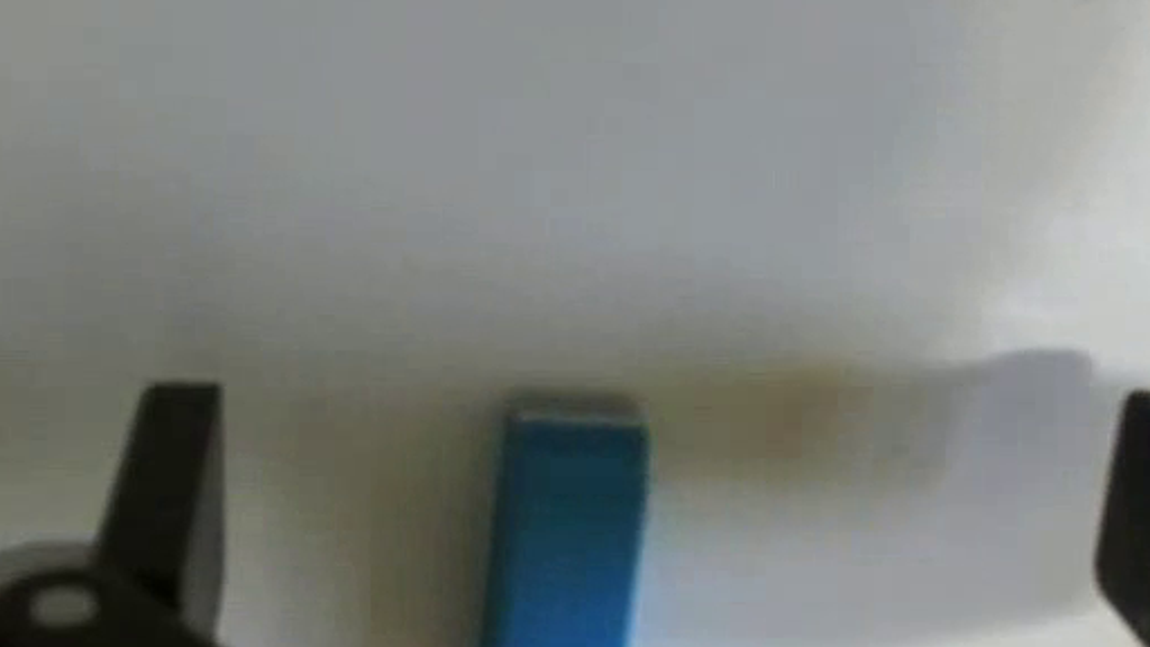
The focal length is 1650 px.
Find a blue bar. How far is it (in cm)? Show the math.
Pixel: (558, 596)
Endpoints: (478, 593), (634, 618)
Apparent span = sqrt((634 - 478)**2 + (618 - 593)**2) = 158 px
Actual span ~ 1.6 cm
Depth = focal length * actual span / apparent span = 1650 * 1.6 / 158 = 16.7 cm
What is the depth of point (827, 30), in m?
0.15
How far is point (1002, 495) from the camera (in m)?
0.17
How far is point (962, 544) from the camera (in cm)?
17.3
